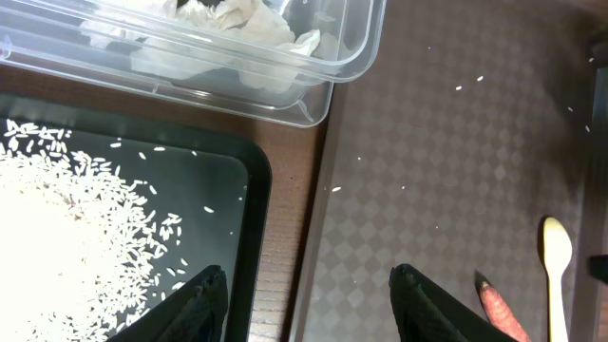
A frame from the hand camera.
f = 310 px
> Holding the shallow black rectangular tray at pixel (220, 179) in place, does the gripper have to shift left to align with it horizontally?
Yes
> Moving right, would the gripper be retreating from the pale yellow spoon at pixel (556, 238)?
No
> In image coordinates, must the shallow black rectangular tray at pixel (220, 179) move up or down to reach the pale yellow spoon at pixel (556, 238)?
Down
